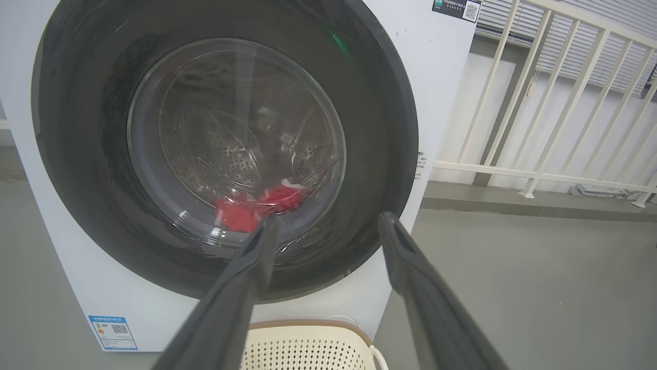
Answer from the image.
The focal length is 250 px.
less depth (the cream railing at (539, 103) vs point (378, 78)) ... point (378, 78)
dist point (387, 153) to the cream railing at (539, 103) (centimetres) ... 165.7
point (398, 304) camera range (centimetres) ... 77.7
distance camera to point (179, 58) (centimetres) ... 30.7
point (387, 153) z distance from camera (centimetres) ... 34.6
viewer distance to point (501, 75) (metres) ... 1.387
